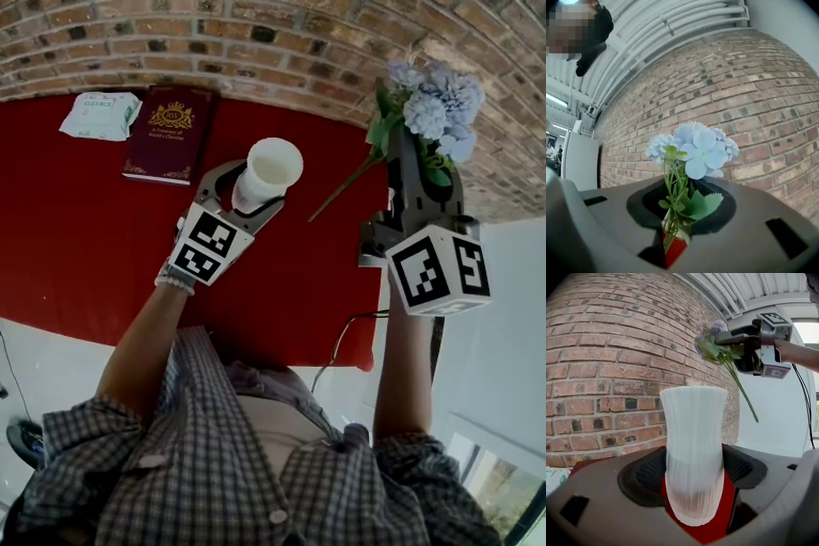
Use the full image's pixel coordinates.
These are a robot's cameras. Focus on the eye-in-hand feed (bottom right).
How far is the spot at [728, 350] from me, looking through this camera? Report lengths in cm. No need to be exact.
15 cm
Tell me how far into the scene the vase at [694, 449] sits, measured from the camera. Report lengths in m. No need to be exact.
0.06 m
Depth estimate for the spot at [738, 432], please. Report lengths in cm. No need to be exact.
106 cm
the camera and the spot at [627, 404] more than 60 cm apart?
No
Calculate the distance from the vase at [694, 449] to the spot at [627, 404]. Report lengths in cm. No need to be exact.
29 cm
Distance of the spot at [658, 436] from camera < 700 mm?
Yes
